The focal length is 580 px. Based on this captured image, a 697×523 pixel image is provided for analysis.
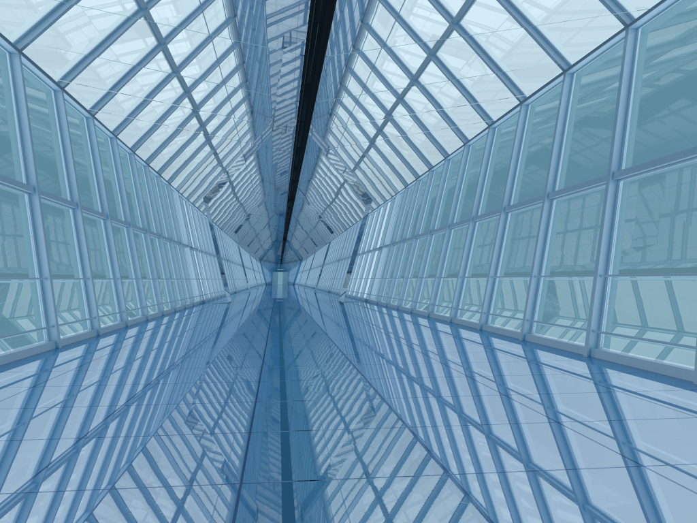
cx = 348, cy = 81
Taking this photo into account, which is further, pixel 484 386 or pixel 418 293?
pixel 418 293

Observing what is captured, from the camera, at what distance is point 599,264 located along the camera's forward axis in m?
7.39

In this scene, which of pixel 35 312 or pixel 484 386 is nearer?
pixel 484 386

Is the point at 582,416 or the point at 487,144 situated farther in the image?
the point at 487,144

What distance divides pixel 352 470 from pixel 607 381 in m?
3.54

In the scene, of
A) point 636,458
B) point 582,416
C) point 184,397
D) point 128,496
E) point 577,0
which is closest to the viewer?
point 128,496

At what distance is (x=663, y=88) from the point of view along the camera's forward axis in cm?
4361

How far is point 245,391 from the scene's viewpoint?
16.2 ft

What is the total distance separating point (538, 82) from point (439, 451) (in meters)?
8.50

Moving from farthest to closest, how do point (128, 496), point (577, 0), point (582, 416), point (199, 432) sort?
point (577, 0) → point (582, 416) → point (199, 432) → point (128, 496)

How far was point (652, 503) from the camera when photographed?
245 cm

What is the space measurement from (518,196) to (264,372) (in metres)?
28.2

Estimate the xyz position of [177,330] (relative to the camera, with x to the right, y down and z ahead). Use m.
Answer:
(-3.24, 4.70, 10.89)

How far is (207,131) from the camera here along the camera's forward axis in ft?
40.6

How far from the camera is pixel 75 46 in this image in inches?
340

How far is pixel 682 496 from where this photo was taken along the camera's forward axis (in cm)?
252

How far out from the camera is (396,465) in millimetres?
2960

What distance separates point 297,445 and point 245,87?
20.0 ft

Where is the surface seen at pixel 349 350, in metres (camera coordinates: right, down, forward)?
(0.01, 3.61, 7.76)

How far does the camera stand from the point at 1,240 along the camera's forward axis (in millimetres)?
27082

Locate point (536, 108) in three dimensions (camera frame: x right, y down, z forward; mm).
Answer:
(12474, 1774, 38195)

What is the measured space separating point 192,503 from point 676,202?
43.8 m

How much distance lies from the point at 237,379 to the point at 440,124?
8147 millimetres
